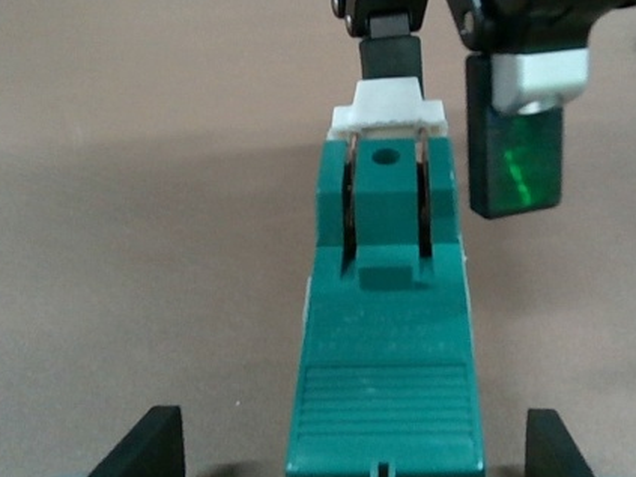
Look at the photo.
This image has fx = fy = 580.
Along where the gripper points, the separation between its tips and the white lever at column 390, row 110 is 0.04 m.
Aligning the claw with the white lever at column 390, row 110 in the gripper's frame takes 0.01 m right and 0.10 m up.
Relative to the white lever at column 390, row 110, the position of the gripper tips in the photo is lower.
